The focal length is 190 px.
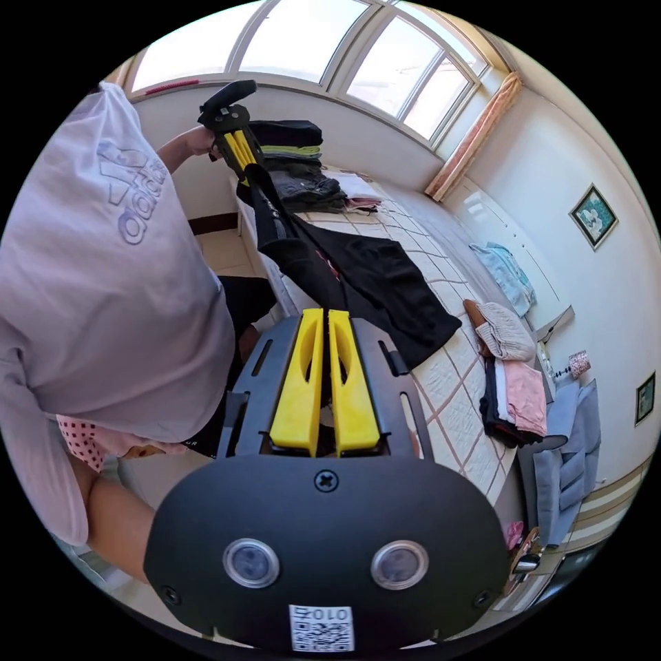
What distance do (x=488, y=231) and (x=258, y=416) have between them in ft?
8.500

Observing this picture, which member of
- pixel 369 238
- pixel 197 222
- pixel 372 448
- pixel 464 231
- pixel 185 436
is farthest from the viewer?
pixel 464 231

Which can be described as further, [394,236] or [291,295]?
[394,236]

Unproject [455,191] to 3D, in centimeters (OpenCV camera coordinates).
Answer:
(148.9, -172.3, 159.4)

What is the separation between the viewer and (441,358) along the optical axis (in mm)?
541

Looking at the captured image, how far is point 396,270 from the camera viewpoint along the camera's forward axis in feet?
2.096

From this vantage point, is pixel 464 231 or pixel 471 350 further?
pixel 464 231

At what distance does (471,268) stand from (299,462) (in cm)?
156.3

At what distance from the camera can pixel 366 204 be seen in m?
0.762

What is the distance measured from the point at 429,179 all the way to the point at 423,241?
1469mm

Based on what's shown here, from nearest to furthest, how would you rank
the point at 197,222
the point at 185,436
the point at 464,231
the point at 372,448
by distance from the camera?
the point at 372,448, the point at 185,436, the point at 197,222, the point at 464,231

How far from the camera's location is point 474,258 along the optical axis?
1267 millimetres

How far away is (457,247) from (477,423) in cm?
129.4

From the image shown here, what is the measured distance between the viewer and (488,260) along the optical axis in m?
1.333

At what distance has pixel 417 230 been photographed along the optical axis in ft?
3.239

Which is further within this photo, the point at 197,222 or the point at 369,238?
the point at 197,222

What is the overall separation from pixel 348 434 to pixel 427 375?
509 mm

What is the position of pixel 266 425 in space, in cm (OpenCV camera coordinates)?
(-2.3, 3.2, 6.3)

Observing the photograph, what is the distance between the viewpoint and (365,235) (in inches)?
28.12

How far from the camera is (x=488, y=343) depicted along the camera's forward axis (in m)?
0.599

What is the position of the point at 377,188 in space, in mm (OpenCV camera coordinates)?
(354, -1101, 1149)

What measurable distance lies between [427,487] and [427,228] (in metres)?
1.450

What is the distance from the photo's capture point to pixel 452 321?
0.633 meters
